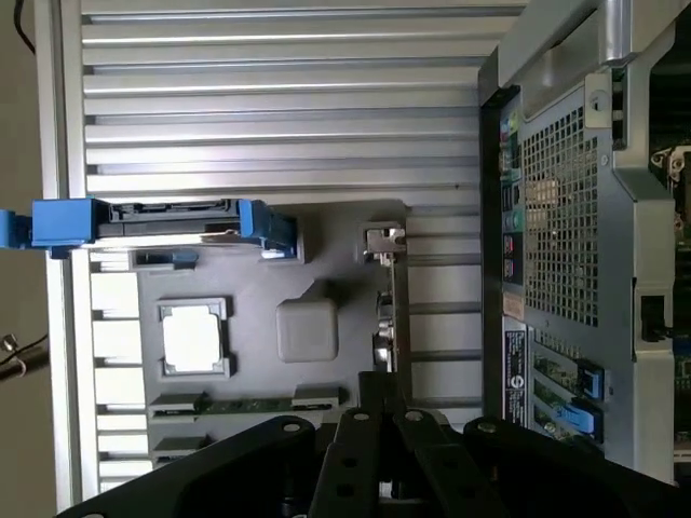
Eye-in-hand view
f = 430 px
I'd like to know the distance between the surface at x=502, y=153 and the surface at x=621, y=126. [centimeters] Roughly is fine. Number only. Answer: 13
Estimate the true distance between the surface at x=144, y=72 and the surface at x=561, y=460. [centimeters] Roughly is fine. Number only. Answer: 39
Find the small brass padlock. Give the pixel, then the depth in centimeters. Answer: Not in this picture.
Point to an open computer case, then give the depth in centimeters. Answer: x=551, y=216, 25cm
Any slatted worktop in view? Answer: Yes.
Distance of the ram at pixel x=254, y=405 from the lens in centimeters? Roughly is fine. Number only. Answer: 33
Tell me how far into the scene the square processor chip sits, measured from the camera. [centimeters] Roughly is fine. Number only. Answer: 33
